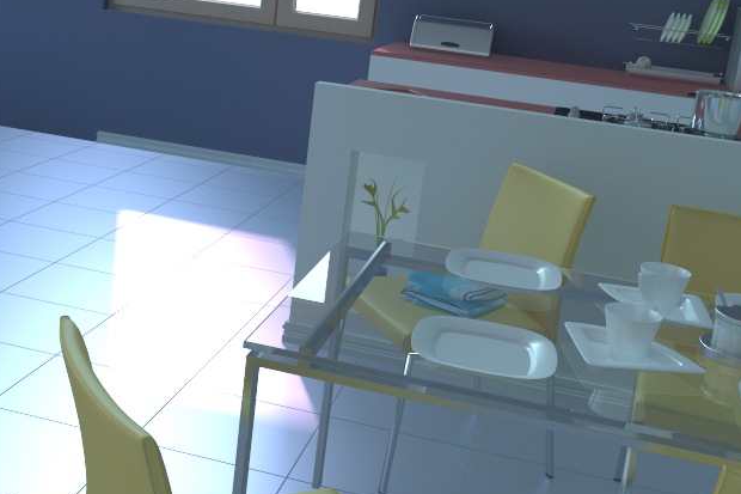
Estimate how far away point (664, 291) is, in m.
1.948
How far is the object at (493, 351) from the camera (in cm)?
167.7
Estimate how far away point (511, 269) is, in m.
2.094
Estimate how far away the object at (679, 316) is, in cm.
198.1
